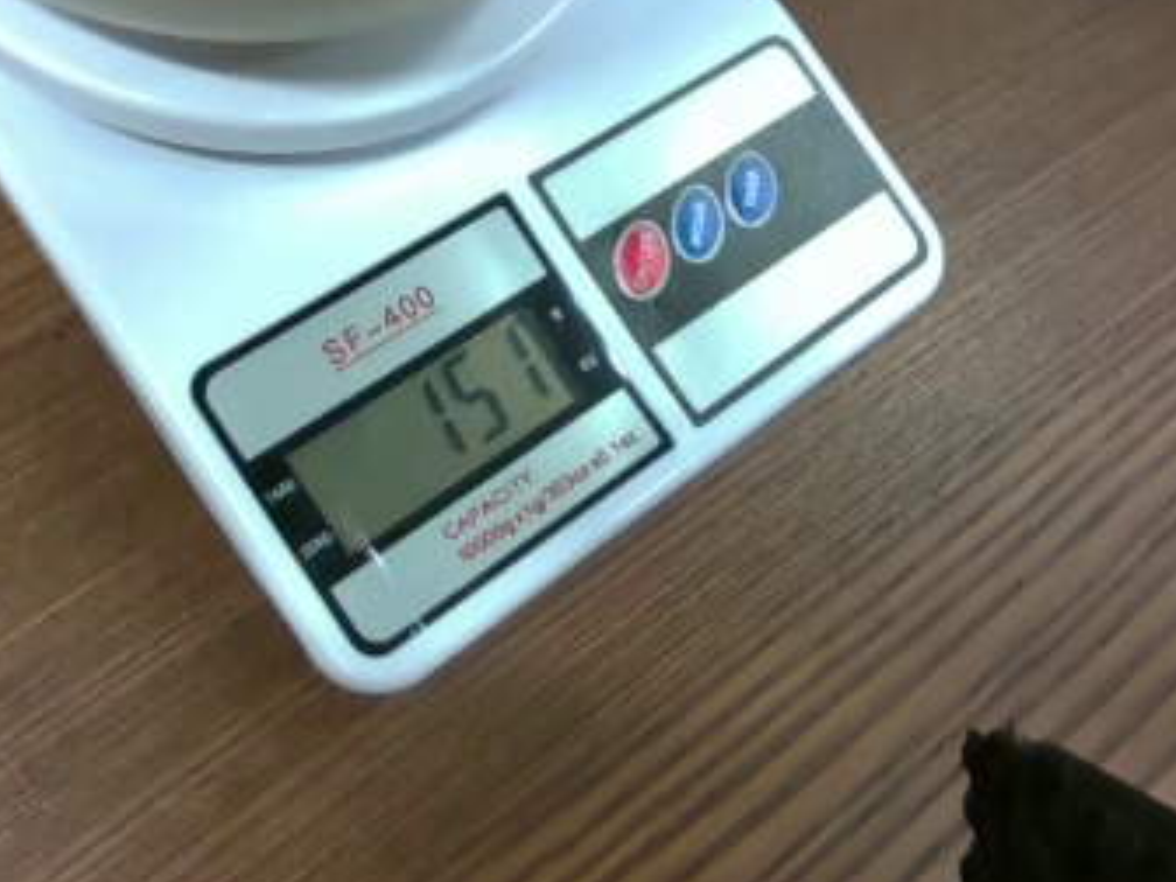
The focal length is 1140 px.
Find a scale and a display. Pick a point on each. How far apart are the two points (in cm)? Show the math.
Scale: at (474, 250), depth ≈ 20.5 cm
Display: at (481, 397), depth ≈ 19.9 cm
Offset across the image ≈ 2.6 cm
Depth offset = 20.5 − 19.9 = 0.6 cm
Total distance = √(offset across the image² + depth offset²) = √(2.6² + 0.6²) = 2.7 cm
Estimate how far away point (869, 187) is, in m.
0.231
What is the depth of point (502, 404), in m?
0.200
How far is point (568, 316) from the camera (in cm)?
20.7
